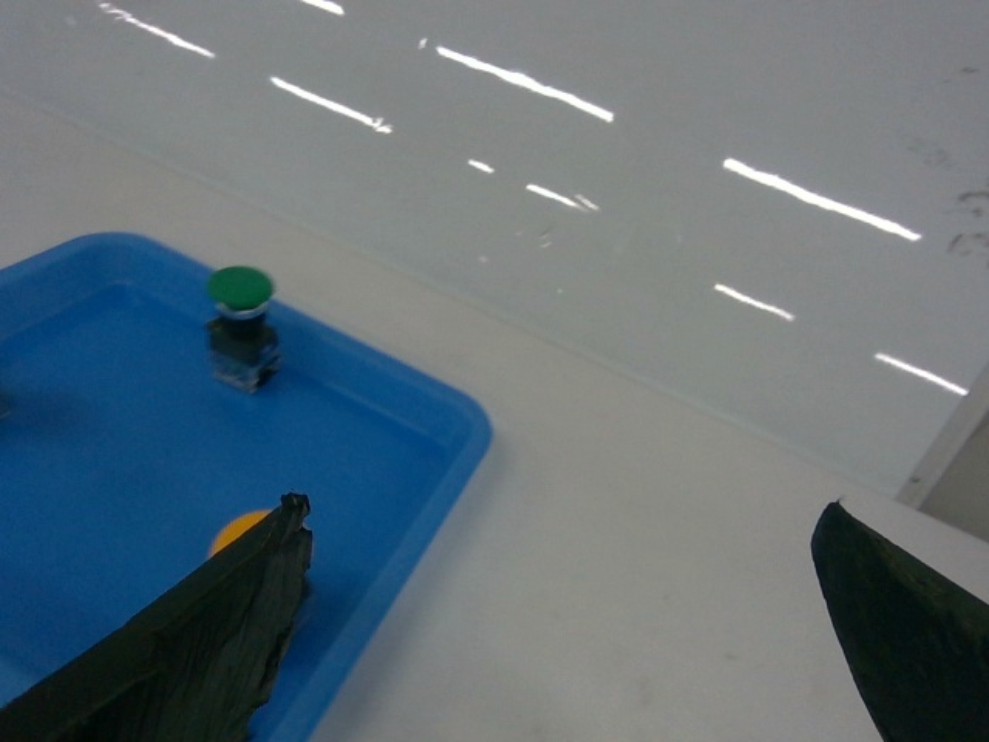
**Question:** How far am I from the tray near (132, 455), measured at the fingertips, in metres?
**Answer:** ~0.337 metres

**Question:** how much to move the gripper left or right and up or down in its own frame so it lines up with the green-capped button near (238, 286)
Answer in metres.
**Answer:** 0.170 metres to the left, 0.064 metres down

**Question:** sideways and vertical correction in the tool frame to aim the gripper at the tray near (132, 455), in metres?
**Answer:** 0.226 metres to the left, 0.144 metres down

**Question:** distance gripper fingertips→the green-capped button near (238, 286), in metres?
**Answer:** ~0.320 metres

